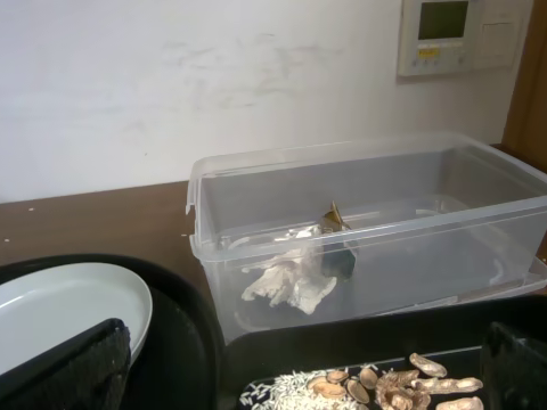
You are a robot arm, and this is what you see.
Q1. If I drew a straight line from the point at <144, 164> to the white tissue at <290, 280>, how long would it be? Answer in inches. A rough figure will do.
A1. 16 inches

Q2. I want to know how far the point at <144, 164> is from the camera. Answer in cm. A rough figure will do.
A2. 62 centimetres

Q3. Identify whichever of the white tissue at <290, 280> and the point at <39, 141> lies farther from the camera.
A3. The point at <39, 141>

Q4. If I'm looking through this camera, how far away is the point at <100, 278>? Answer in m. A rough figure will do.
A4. 0.39 metres

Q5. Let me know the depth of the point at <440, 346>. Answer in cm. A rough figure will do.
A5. 29 centimetres

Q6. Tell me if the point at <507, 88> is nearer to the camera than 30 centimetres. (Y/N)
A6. N

